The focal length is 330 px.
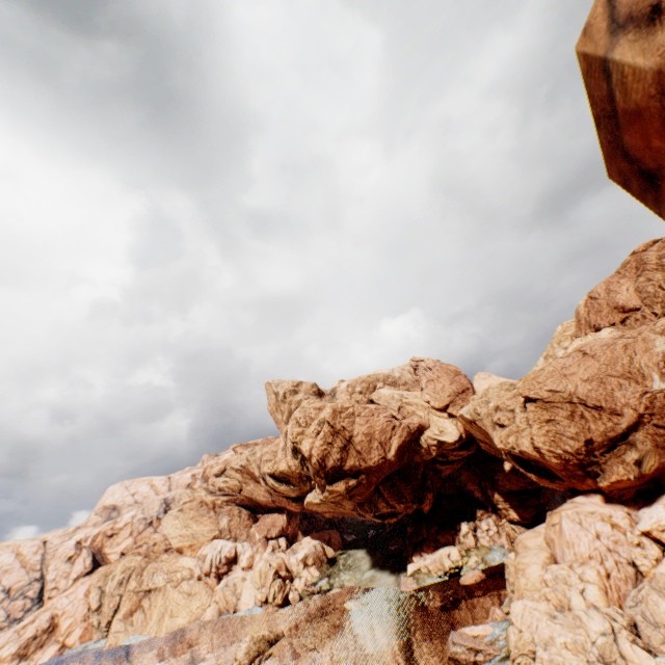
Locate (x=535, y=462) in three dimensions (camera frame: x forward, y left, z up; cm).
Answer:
(4172, -2549, -1636)

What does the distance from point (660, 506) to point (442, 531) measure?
43.0m

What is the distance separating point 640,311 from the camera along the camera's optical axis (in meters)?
43.2

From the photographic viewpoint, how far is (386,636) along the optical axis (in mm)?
43719

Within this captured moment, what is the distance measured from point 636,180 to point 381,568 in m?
83.8

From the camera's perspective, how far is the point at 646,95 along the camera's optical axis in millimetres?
1908

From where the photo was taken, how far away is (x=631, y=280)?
45.2 metres

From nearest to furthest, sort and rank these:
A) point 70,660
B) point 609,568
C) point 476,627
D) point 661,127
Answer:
1. point 661,127
2. point 609,568
3. point 476,627
4. point 70,660

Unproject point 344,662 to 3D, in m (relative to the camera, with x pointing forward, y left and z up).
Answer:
(40.03, -1.44, -39.72)

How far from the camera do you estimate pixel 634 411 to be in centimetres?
3388

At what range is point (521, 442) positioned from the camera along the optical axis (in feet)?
135

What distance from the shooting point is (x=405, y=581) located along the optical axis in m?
60.3

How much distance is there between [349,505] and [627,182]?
251ft

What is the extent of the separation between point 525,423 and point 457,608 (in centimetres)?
2821

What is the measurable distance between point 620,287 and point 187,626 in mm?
101746

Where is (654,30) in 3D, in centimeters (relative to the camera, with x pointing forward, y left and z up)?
(177, -171, 161)

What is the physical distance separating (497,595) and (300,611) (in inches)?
1409

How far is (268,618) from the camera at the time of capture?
204 ft

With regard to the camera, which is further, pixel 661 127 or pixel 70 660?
pixel 70 660

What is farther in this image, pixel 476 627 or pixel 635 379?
pixel 476 627

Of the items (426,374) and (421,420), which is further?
(426,374)

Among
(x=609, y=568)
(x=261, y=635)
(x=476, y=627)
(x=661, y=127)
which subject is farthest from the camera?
(x=261, y=635)

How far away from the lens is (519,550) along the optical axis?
125 feet
